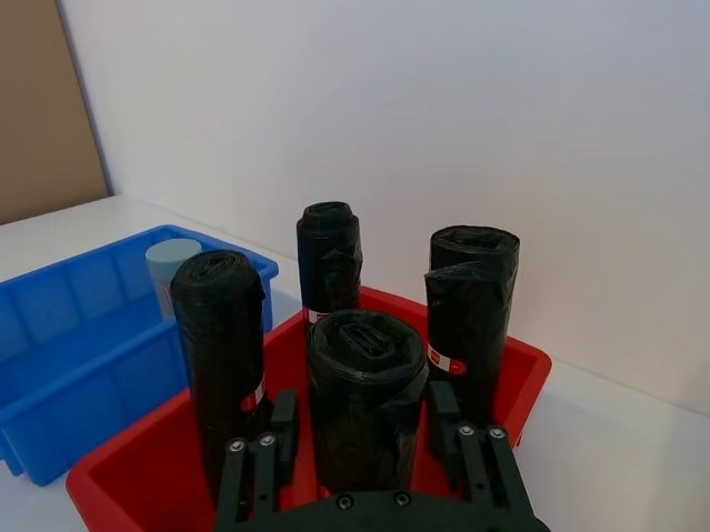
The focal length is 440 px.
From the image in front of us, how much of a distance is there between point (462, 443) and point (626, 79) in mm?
277

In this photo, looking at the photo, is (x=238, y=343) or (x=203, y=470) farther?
(x=203, y=470)

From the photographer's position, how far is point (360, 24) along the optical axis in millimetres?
387

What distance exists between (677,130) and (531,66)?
0.346ft

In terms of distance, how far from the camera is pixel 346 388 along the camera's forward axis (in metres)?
0.146

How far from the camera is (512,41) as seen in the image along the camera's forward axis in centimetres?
31.9

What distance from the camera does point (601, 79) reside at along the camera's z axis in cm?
29.5

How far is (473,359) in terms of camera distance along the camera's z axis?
0.246m

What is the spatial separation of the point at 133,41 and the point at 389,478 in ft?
2.129

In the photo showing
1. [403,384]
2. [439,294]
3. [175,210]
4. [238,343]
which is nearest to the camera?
[403,384]

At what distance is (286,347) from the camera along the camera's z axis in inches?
12.60

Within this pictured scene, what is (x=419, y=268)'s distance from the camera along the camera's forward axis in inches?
17.81

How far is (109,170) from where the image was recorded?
0.778 meters

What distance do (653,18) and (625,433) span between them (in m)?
0.282

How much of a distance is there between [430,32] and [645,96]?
6.52 inches

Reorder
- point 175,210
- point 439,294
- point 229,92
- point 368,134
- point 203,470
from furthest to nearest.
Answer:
point 175,210
point 229,92
point 368,134
point 203,470
point 439,294

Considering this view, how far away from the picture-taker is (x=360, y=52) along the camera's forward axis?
398 millimetres

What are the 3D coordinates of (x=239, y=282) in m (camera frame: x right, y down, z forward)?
(-0.053, 0.008, 0.199)

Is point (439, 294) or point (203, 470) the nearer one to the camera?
point (439, 294)

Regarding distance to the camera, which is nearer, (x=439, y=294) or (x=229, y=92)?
(x=439, y=294)

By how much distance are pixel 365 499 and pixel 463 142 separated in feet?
1.054

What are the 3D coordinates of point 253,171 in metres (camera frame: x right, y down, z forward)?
(-0.127, -0.119, 0.548)

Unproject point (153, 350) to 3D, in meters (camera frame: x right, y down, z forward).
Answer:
(-0.148, 0.062, 0.320)
